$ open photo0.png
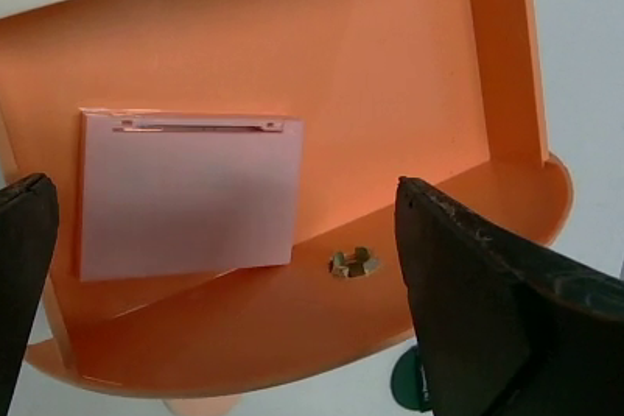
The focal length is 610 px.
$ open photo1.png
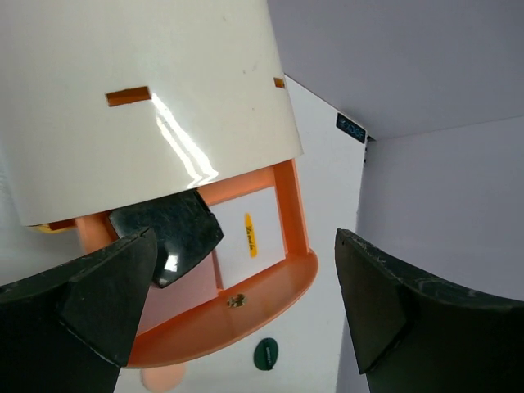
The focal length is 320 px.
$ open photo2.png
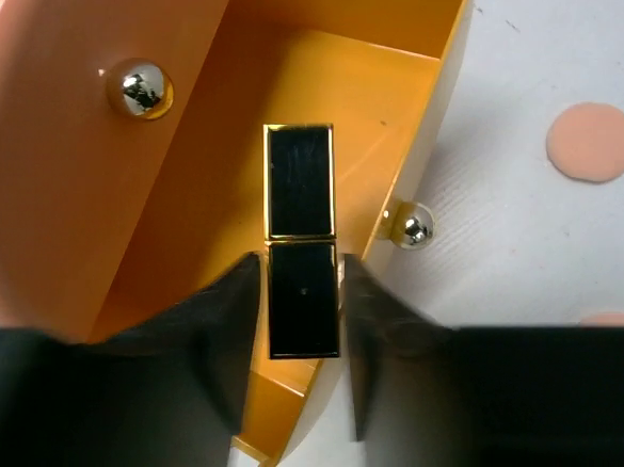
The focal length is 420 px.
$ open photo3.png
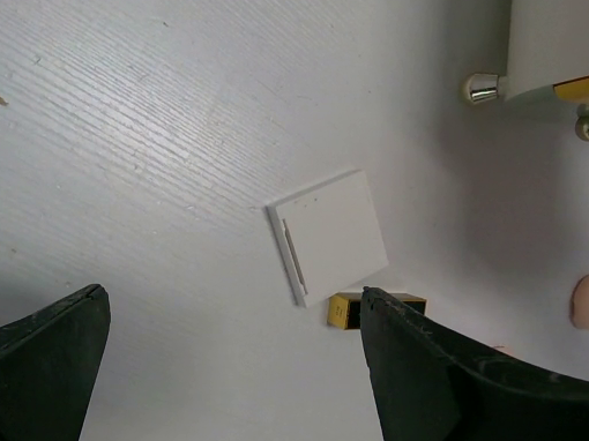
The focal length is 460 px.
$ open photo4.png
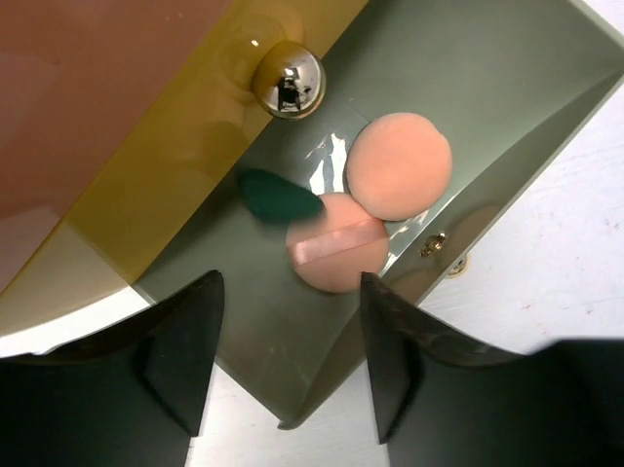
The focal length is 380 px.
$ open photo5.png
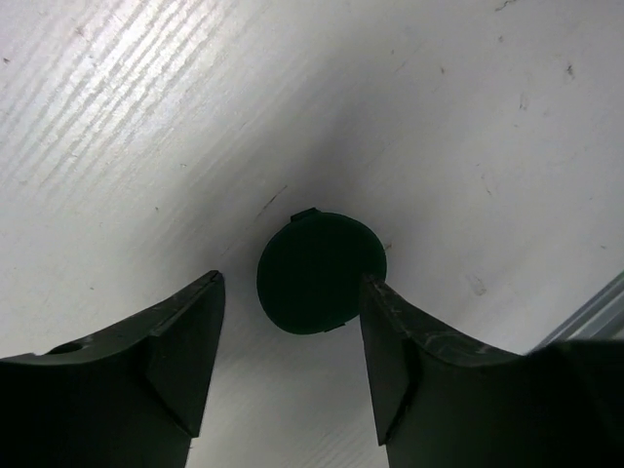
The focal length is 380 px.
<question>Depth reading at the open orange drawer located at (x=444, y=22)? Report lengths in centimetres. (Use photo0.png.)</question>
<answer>24.0 centimetres, roughly.</answer>
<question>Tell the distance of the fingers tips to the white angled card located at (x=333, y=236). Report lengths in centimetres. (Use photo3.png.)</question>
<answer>Around 18.1 centimetres, I'd say.</answer>
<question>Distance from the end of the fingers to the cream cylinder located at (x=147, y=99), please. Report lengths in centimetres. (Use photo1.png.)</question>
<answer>9.0 centimetres away.</answer>
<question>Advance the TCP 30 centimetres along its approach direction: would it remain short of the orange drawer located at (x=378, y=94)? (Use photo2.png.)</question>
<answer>No</answer>
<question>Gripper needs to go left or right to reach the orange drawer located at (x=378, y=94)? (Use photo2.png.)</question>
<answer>Right, no doubt.</answer>
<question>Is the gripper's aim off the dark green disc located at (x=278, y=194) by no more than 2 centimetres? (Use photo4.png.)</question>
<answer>No</answer>
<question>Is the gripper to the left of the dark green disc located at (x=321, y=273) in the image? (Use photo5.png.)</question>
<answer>Yes</answer>
